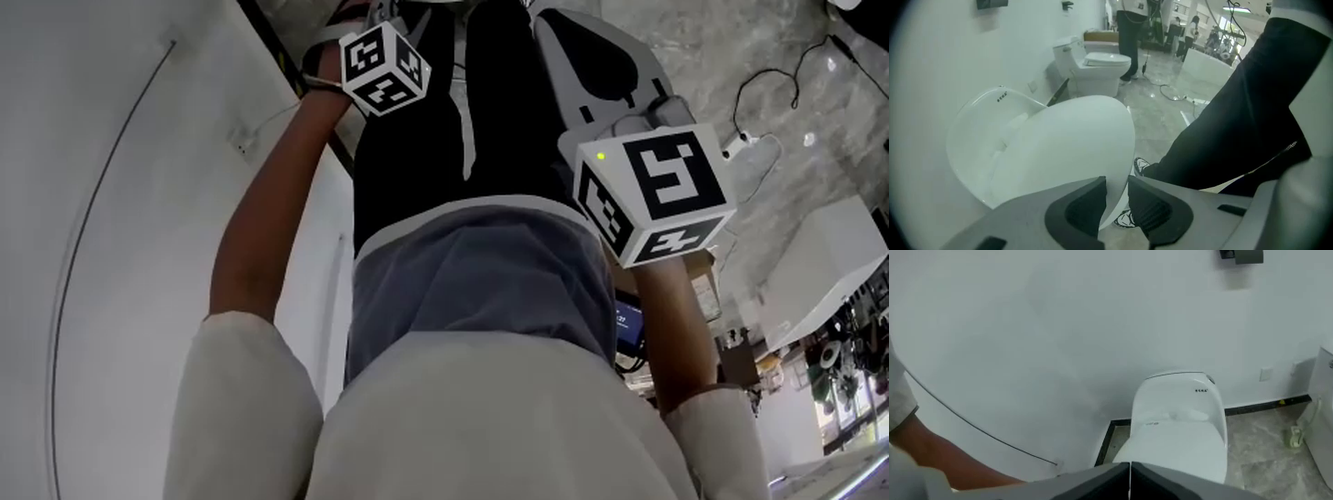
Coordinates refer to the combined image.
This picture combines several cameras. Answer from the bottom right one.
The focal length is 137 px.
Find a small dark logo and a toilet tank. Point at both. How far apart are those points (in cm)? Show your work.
Small dark logo: at (1201, 390), depth ≈ 49.9 cm
Toilet tank: at (1175, 405), depth ≈ 59.0 cm
Difference in the image plane ≈ 10.3 cm
Depth difference = 59.0 − 49.9 = 9.1 cm
Straight-line distance = √(difference in the image plane² + depth difference²) = √(10.3² + 9.1²) = 13.7 cm
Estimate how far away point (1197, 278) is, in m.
0.461
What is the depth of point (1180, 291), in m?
0.519
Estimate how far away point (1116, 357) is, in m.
0.826
